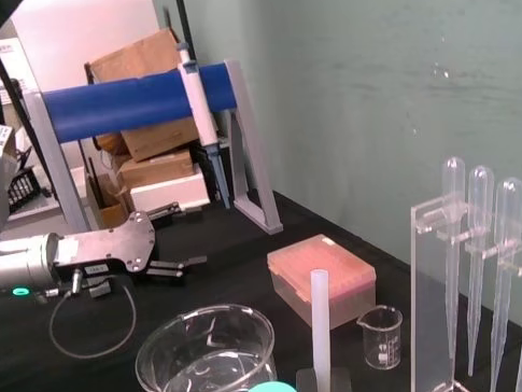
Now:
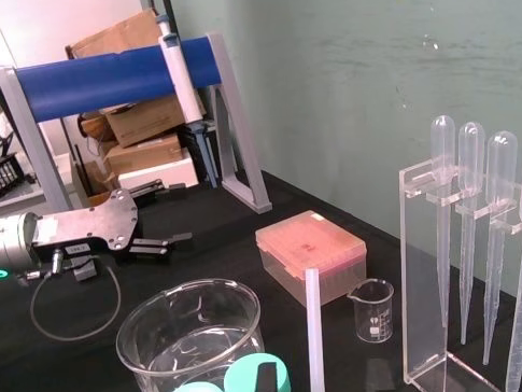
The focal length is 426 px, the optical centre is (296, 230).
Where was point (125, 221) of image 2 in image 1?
[143, 243]
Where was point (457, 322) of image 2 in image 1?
[465, 354]
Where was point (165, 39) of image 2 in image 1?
[184, 65]
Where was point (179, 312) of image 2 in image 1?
[194, 335]
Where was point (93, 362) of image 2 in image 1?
[106, 380]
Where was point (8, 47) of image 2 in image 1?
[28, 62]
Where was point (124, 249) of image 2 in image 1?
[141, 271]
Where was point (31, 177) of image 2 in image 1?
[47, 190]
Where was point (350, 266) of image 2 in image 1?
[359, 292]
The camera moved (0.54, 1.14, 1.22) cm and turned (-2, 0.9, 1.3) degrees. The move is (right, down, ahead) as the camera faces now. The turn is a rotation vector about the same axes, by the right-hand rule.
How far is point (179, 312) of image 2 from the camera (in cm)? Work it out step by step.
Same point in image 1: (194, 335)
Lens distortion: small
Without the rotation = (194, 335) rotated by (2, -0.9, -1.3) degrees = (190, 322)
Disparity in x = 190 − 179 = 11 px
Pixels from centre = 190 − 296 = -106 px
Depth = (focal length × move right − pixels from centre × move ahead) / disparity = (426 × 0.54 − (-106) × 1.22) / 11 = (230.04 − (-129.32)) / 11 = 359.36 / 11 = 32.7 cm
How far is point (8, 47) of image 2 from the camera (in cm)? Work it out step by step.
Same point in image 1: (28, 62)
Lens distortion: small
Without the rotation = (28, 62) rotated by (2, -0.9, -1.3) degrees = (11, 49)
Disparity in x = 11 − 8 = 3 px, too small to triangulate
Estimated depth ≈ 212.3 cm
